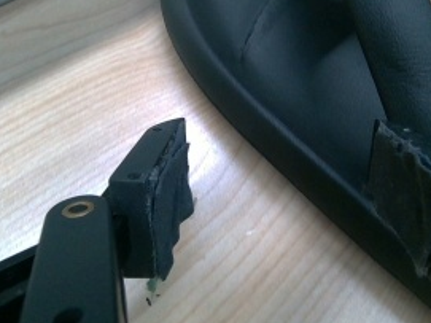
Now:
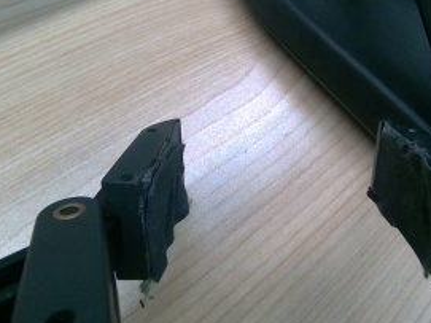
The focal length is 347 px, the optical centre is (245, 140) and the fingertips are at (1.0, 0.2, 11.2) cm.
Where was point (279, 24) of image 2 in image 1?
[231, 108]
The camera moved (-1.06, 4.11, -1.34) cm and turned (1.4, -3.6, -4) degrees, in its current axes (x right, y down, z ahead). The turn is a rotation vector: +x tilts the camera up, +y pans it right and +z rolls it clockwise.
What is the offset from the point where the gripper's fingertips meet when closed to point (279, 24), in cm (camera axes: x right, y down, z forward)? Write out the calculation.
Same point in image 1: (231, 108)
Lens distortion: small
With the camera's turn undone = (231, 108) rotated by (-1.4, 3.6, 4) degrees = (255, 116)
Shift in y = 116 − 24 = 92 px
Pixels from centre = 116 − 140 = -24 px
Depth = (focal length × move down − pixels from centre × move ahead) ÷ shift = (347 × 4.11 − (-24) × (-1.34)) ÷ 92 = (1426.17 − 32.16) ÷ 92 = 1394.01 ÷ 92 = 15.2 cm
Right of the camera = (x − centre x) × depth ÷ focal length = (279 − 245) × 15.2 ÷ 347 = 1.5 cm
Down from the camera = (y − centre y) × depth ÷ focal length = (24 − 140) × 15.2 ÷ 347 = -5.1 cm
Offset = (right, down, depth) − fingertips = (1.5, -5.1, 15.2) − (1.0, 0.2, 11.2) = (0.5, -5.3, 4.0) cm
If I closed now, would that point be between the fingertips? no
